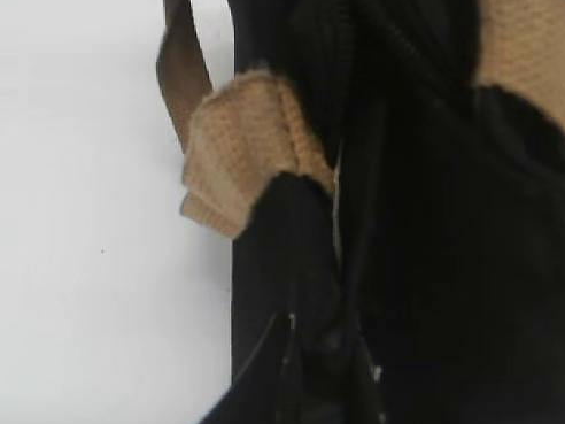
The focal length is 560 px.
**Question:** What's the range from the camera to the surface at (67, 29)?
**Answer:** ~360 mm

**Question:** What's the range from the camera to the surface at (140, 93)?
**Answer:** ~328 mm

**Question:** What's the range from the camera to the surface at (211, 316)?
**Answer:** ~268 mm

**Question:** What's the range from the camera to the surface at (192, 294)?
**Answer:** ~275 mm

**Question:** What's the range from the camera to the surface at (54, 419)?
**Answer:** ~264 mm

